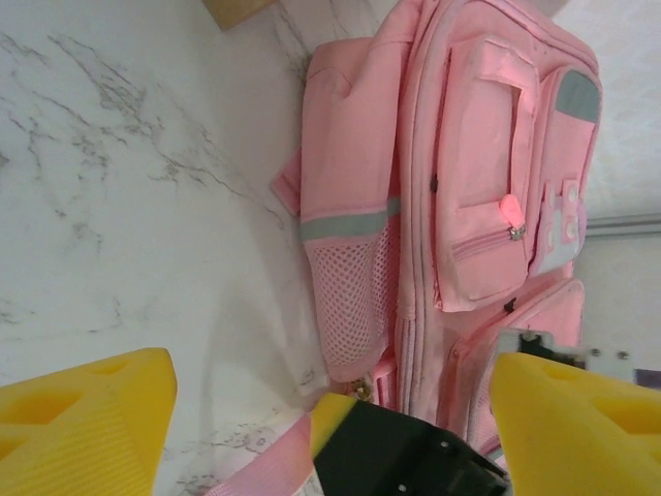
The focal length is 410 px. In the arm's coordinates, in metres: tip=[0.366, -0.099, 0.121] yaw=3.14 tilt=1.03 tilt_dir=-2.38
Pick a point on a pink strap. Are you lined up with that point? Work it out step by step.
Pink strap: pixel (259, 465)
Spot straight below the gripper: (130, 336)
Error right in the image ~ 0.071 m
Error up in the image ~ -0.071 m
Image right, in the arm's axes = (cos(yaw), sin(yaw)) = (cos(3.14), sin(3.14)) = (-1.000, 0.002)
Image up, in the arm's axes = (-sin(yaw), cos(yaw)) = (-0.002, -1.000)
Move = error right * image right + error up * image up = 0.071 * (-1.000, 0.002) + (-0.071) * (-0.002, -1.000) = (-0.071, 0.071) m
Goal = tip + move = (0.366, -0.099) + (-0.071, 0.071) = (0.295, -0.028) m
Length of the move = sqrt((-0.071)**2 + 0.071**2) = 0.100 m
Lined up (within 0.02 m)? 0.100 >= 0.02, so no
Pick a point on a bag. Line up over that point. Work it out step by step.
Bag: pixel (465, 186)
Spot straight below the gripper: (130, 336)
Error right in the image ~ 0.152 m
Error up in the image ~ 0.082 m
Image right, in the arm's axes = (cos(yaw), sin(yaw)) = (cos(3.14), sin(3.14)) = (-1.000, 0.002)
Image up, in the arm's axes = (-sin(yaw), cos(yaw)) = (-0.002, -1.000)
Move = error right * image right + error up * image up = 0.152 * (-1.000, 0.002) + 0.082 * (-0.002, -1.000) = (-0.152, -0.082) m
Goal = tip + move = (0.366, -0.099) + (-0.152, -0.082) = (0.214, -0.181) m
Length of the move = sqrt((-0.152)**2 + (-0.082)**2) = 0.173 m
Lined up to begin with (within 0.02 m)? 0.173 >= 0.02, so no
